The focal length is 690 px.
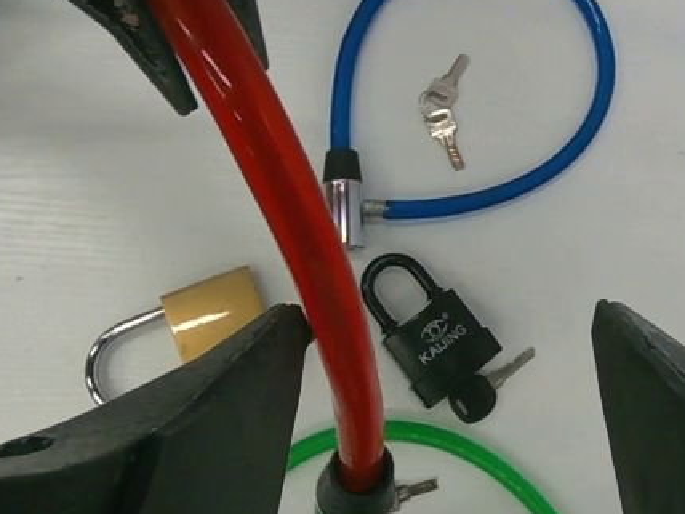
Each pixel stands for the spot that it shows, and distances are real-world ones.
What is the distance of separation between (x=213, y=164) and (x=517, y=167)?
0.623 feet

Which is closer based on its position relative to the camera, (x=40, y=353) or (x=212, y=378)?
(x=212, y=378)

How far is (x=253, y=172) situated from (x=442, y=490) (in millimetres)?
326

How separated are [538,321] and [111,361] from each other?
9.84 inches

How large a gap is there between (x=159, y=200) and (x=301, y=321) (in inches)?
11.52

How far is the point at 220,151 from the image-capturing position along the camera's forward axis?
1.402 feet

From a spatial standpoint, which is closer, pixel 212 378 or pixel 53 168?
pixel 212 378

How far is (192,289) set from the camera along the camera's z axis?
40.1cm

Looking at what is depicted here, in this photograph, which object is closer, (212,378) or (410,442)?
(212,378)

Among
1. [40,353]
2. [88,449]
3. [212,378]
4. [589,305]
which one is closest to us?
[88,449]

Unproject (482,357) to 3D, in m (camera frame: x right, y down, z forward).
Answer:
(0.082, 0.058, 0.394)

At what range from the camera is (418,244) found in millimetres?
428

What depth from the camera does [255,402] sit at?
0.378 ft

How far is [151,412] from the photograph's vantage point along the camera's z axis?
0.09 metres

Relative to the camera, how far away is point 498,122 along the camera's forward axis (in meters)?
0.45

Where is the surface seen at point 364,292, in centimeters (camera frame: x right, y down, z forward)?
(1.4, 2.1, 41.1)

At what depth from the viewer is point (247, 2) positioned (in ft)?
0.47

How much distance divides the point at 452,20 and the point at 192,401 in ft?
1.34

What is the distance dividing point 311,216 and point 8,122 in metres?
0.35

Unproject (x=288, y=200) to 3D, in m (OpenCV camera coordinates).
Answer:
(-0.009, -0.010, 0.128)

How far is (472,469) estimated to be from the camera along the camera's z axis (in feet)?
1.34

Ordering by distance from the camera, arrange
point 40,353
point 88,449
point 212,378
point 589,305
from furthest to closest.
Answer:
point 589,305
point 40,353
point 212,378
point 88,449

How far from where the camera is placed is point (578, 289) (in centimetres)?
43.2
